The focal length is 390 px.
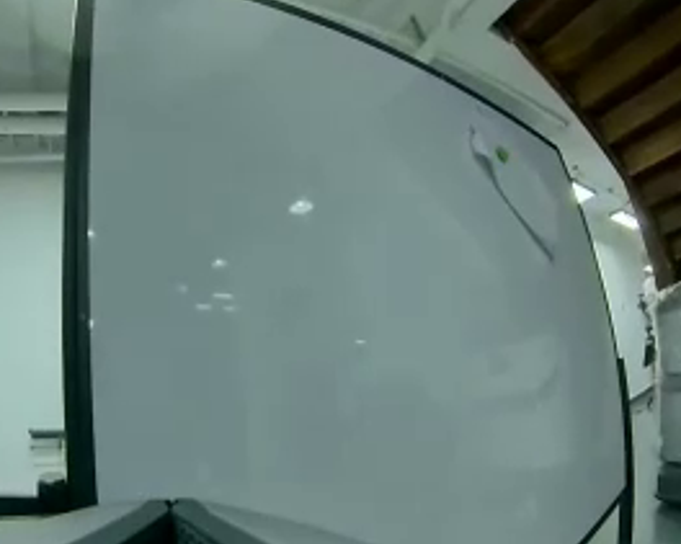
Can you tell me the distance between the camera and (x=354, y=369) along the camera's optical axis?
422 millimetres

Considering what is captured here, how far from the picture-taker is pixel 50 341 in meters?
1.54

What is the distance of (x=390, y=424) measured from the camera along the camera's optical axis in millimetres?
436

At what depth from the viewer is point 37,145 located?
170.7cm

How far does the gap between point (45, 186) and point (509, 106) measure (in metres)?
3.07

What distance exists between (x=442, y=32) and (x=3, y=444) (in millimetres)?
2900

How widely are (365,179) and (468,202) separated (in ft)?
0.77

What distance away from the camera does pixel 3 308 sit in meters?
1.44

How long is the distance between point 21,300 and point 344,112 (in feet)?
6.20

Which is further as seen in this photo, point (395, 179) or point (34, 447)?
point (34, 447)

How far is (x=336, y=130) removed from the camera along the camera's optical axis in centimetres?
50.8

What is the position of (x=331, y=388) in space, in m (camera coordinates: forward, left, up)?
(0.395, 0.005, -0.116)

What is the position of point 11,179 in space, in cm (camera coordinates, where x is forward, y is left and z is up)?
(163.9, 176.4, 59.4)

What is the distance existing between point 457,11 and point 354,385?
6.318 feet

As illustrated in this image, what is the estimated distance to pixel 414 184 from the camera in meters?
0.58

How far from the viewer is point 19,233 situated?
1592 mm

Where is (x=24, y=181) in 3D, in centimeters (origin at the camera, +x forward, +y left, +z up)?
(168.1, 169.8, 57.5)

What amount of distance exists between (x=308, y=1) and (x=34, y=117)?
56.38 inches

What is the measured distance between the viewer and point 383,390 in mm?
441

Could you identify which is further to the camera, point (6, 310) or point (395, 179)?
point (6, 310)
